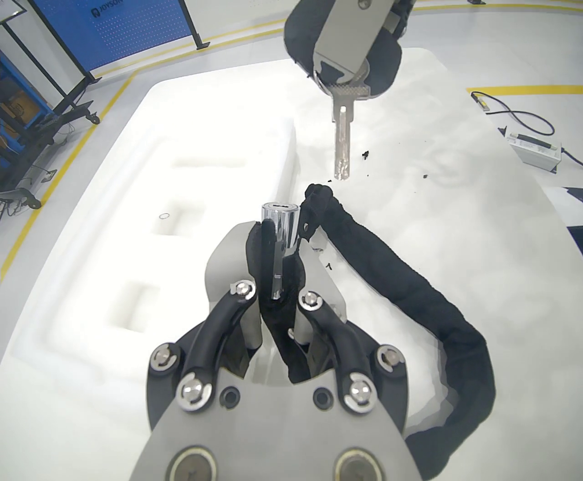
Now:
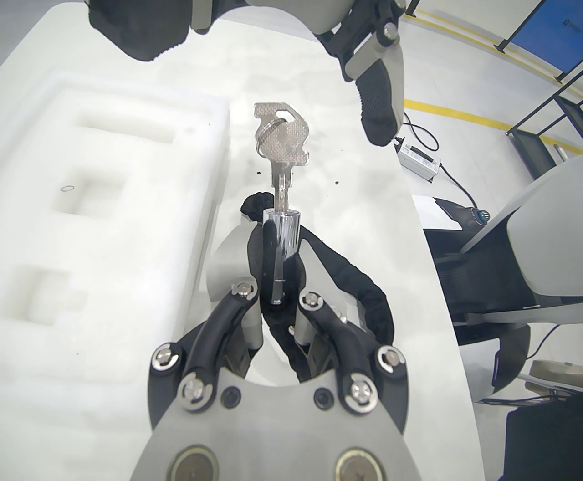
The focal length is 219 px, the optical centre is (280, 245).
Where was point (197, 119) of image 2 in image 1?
[265, 142]
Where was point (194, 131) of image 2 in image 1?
[263, 153]
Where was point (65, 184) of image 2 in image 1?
[162, 212]
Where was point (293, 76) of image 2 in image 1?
hidden
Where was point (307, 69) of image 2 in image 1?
hidden
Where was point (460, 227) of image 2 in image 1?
out of view
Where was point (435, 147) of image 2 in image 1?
[550, 131]
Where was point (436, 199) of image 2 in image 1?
[568, 189]
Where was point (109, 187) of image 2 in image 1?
[194, 212]
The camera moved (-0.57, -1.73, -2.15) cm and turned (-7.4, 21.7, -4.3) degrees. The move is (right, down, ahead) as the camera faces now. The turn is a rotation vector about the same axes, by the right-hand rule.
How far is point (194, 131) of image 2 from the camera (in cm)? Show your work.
Same point in image 1: (263, 153)
Lens distortion: small
Without the rotation = (263, 153) rotated by (7.4, -21.7, 4.3) degrees = (178, 100)
Parallax in y = 100 - 131 = -31 px
Pixels from centre = 100 - 245 = -145 px
Depth = (focal length * move down - pixels from centre * move ahead) / parallax = (219 * (-1.73) - (-145) * (-2.15)) / (-31) = (-378.87 - 311.75) / (-31) = -690.62 / (-31) = 22.3 cm
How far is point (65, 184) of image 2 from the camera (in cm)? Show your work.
Same point in image 1: (162, 212)
Lens distortion: too large to triangulate
Estimated depth ≈ 18.1 cm
